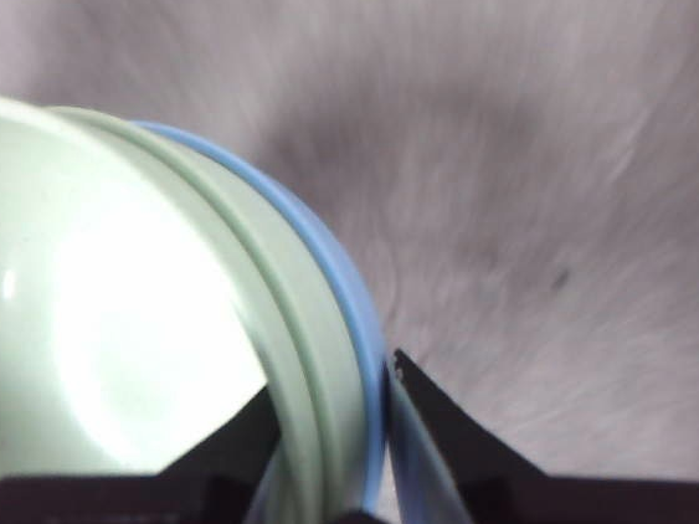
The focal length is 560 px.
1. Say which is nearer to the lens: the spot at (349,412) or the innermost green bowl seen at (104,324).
spot at (349,412)
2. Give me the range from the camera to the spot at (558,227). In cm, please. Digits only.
19.7
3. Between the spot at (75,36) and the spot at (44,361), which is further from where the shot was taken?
spot at (75,36)
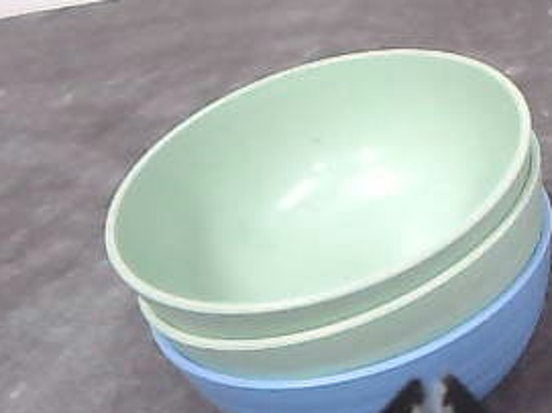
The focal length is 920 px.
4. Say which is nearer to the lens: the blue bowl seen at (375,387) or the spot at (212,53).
blue bowl seen at (375,387)
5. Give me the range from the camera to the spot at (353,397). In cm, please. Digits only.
25.3
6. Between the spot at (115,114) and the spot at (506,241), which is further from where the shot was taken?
spot at (115,114)
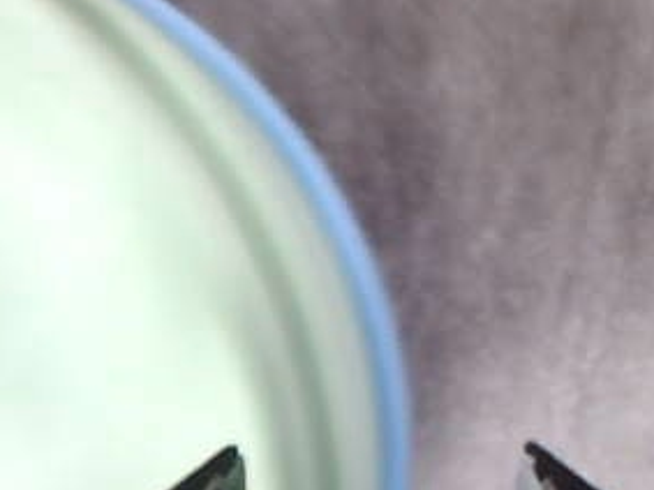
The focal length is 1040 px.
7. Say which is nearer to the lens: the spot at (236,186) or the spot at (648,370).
spot at (236,186)
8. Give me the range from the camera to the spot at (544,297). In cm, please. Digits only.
17.5
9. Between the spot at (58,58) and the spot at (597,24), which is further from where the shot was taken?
spot at (597,24)
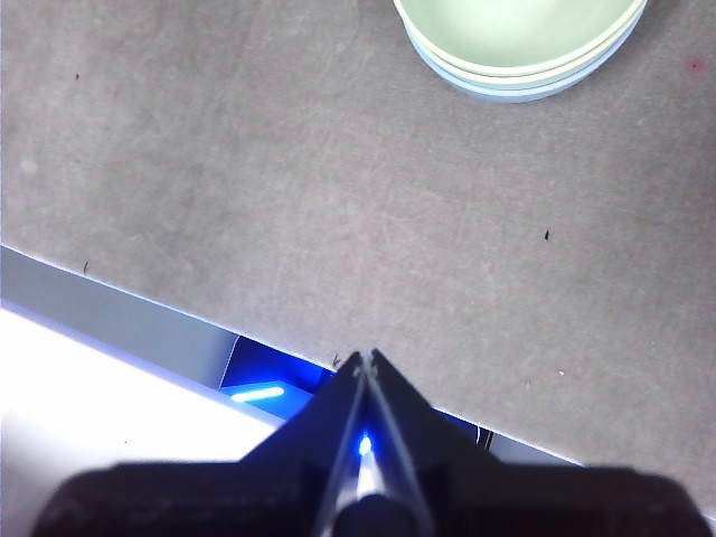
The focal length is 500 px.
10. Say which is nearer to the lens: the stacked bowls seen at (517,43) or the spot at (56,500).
spot at (56,500)
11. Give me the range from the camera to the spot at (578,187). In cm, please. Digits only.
31.9
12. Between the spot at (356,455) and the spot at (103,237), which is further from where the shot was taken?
spot at (103,237)
